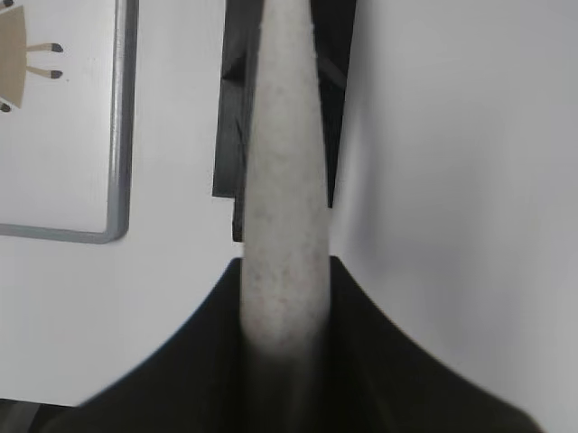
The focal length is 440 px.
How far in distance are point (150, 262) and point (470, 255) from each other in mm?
217

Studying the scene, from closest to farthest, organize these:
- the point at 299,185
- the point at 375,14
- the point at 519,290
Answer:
the point at 299,185 → the point at 375,14 → the point at 519,290

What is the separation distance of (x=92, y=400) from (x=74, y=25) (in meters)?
0.273

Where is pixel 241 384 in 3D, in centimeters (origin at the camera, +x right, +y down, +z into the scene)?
(-1.0, 3.6, 8.6)

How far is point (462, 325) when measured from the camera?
30.8 cm

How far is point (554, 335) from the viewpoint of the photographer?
0.309 metres

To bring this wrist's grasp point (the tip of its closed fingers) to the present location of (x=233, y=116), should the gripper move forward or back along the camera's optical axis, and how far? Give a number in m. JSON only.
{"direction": "forward", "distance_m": 0.166}

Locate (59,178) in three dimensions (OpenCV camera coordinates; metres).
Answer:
(-0.150, -0.014, 0.289)

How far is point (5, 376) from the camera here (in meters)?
0.315

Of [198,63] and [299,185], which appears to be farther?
[198,63]

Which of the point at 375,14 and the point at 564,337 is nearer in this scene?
the point at 375,14

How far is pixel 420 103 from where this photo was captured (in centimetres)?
28.6

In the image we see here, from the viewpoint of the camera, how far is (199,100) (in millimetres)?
287

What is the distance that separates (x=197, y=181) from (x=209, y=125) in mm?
38

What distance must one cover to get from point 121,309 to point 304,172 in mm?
265

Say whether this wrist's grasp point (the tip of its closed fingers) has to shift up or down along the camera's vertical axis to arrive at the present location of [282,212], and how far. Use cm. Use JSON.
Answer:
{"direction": "up", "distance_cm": 2.3}

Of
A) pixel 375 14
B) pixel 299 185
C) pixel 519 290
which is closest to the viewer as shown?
pixel 299 185

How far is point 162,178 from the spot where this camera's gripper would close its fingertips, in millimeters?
197

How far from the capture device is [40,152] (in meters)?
0.286

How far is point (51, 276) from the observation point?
0.998 ft

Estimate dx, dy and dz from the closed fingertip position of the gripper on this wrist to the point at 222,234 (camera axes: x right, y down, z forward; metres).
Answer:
(-0.045, -0.002, 0.179)

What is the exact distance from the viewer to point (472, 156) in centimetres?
29.1

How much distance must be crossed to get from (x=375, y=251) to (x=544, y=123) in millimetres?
136

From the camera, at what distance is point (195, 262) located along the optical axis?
0.303 m

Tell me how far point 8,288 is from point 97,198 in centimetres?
9.2

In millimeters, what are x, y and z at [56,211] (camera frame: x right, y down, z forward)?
(-153, 8, 292)
